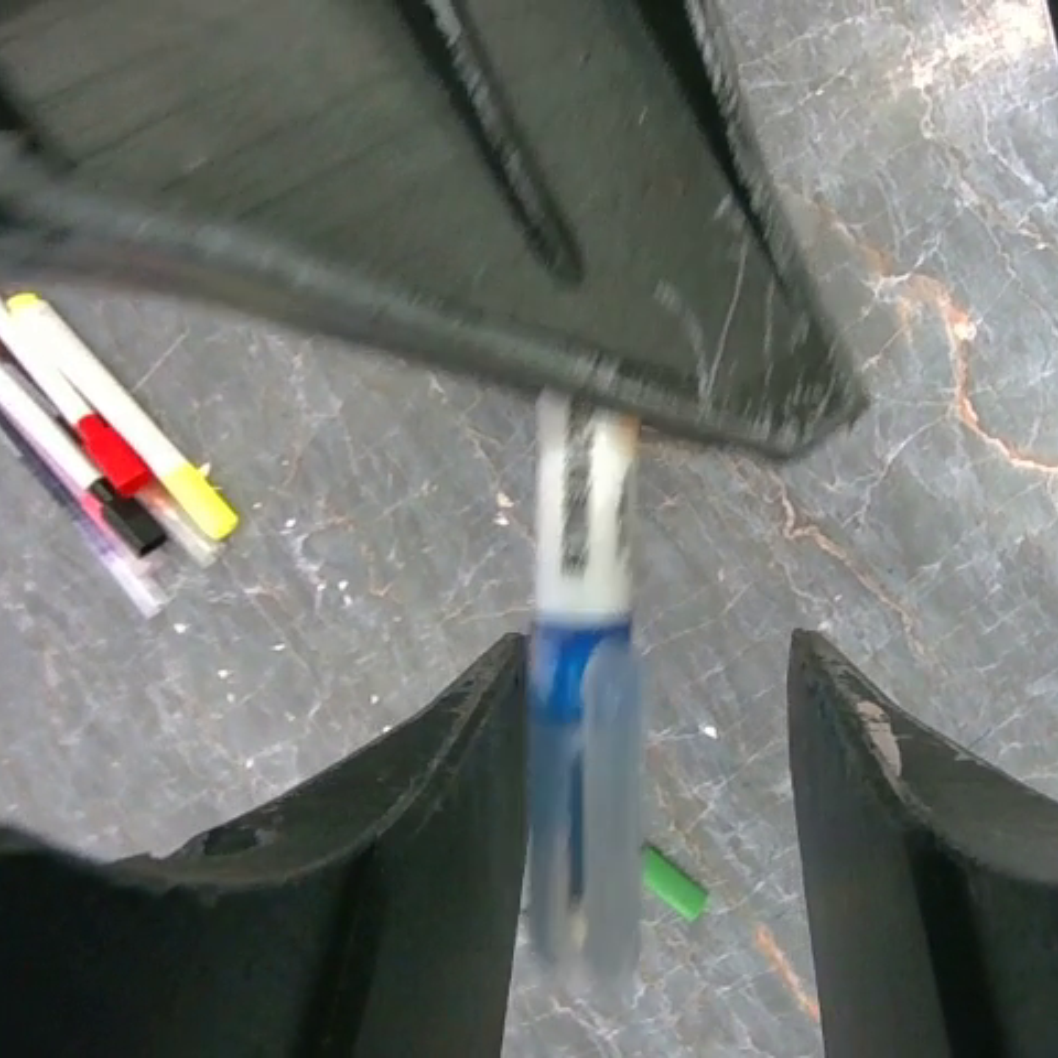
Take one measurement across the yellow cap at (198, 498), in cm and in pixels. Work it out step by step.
True size ~ 3.2 cm
Endpoints: (174, 470), (228, 534)
Apparent size = sqrt((228 - 174)**2 + (534 - 470)**2) = 84 px
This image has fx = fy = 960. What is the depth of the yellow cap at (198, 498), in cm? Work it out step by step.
Distance = focal length * true size / apparent size = 960 * 3.2 / 84 = 36.6 cm
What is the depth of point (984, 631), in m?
0.309
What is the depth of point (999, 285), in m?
0.284
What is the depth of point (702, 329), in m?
0.101
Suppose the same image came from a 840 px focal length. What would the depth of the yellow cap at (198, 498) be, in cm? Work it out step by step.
Distance = focal length * true size / apparent size = 840 * 3.2 / 84 = 32.0 cm
